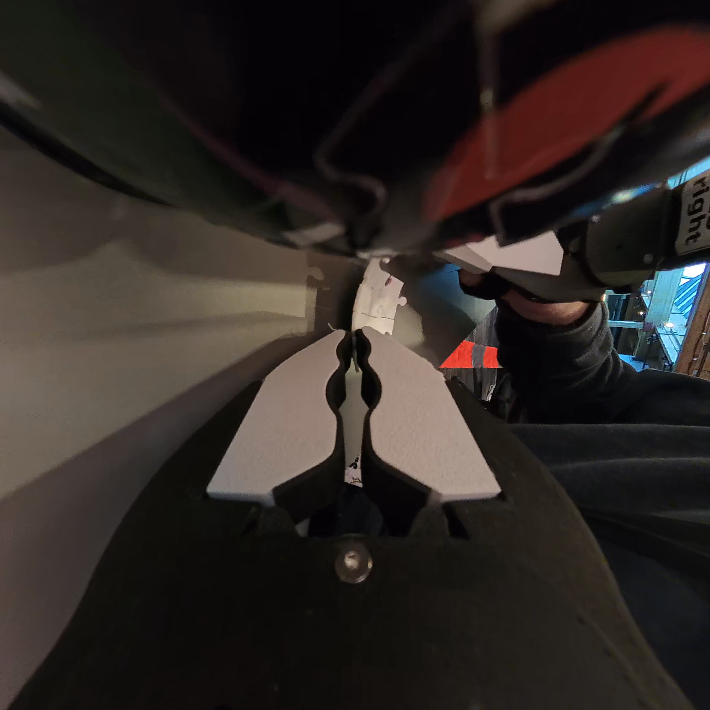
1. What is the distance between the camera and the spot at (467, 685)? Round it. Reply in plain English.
Roughly 4 centimetres from the viewpoint.
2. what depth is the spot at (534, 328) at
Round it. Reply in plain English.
It's 27 centimetres away.
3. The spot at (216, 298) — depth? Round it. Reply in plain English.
10 centimetres from the camera.
